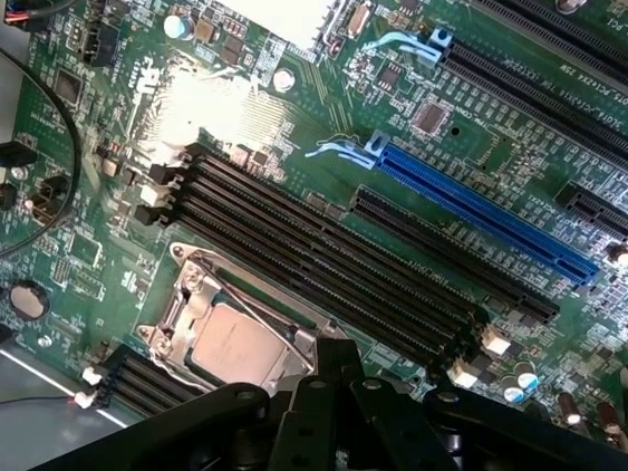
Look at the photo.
greater camera distance (the motherboard at <279, 130>, point <110, 215>) - point <110, 215>
range the cpu at <237, 354> to the motherboard at <279, 130> - 109 mm
dist point <124, 237> to point <255, 459> - 144 mm
range to the cpu at <237, 354> - 212 mm
farther of point <124, 237> and point <318, 222> - point <124, 237>
depth to point <398, 149> - 168 mm
